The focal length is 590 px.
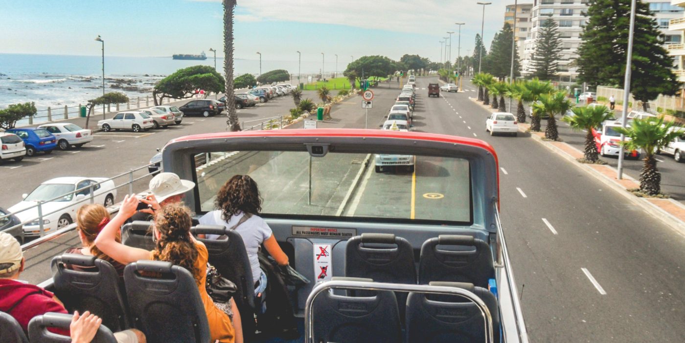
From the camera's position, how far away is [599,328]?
8.97 m

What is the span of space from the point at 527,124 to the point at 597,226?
95.2 feet

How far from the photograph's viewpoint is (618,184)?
20.9m

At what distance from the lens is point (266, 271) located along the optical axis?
17.5 feet

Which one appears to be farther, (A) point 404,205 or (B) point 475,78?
(B) point 475,78

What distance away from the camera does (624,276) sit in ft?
37.4

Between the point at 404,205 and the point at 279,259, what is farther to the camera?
the point at 404,205

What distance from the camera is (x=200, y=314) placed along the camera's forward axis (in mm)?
3941

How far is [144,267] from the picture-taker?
12.4ft

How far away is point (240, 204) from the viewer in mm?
5027

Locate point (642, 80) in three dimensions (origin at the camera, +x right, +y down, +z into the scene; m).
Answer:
(26.22, -7.93, 51.47)

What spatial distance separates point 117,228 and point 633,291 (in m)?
9.49

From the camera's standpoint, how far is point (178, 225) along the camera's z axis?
3895mm

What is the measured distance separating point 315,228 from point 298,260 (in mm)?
354

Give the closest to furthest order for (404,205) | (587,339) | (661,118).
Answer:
1. (404,205)
2. (587,339)
3. (661,118)

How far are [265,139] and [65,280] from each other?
1923 mm

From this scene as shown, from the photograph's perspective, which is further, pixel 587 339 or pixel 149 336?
pixel 587 339

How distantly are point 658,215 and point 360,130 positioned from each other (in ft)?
48.0

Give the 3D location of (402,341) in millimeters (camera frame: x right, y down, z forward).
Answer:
(439, 1242, 4316)

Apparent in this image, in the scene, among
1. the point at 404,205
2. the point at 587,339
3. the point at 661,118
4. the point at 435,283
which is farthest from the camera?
the point at 661,118

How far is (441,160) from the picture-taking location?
5.33 m

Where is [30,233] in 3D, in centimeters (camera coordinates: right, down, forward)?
(-818, 162, 1543)

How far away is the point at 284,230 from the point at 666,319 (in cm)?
693
